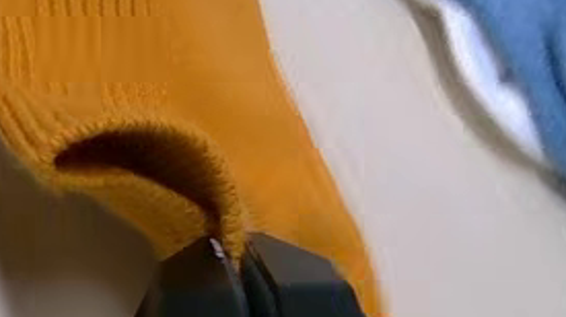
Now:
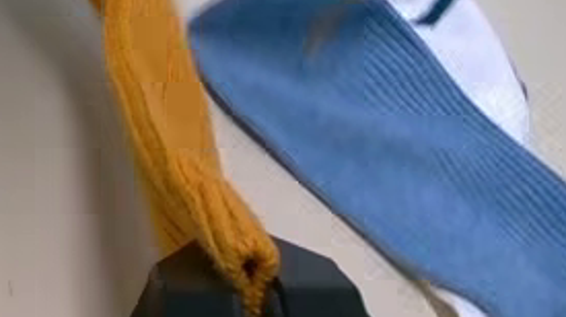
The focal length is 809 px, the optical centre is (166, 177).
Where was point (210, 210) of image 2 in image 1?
moved
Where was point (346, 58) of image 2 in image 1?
out of view
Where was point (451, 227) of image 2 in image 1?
out of view
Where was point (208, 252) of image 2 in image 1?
on the gripper
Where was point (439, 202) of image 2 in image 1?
out of view
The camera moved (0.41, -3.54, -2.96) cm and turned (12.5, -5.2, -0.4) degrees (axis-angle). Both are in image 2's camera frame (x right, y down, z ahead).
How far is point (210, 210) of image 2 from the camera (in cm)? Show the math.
Match in image 1: it moved, so can't triangulate
Estimated depth ≈ 8.5 cm
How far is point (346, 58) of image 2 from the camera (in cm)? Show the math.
Match in image 1: out of view, so can't triangulate
Estimated depth ≈ 28.4 cm
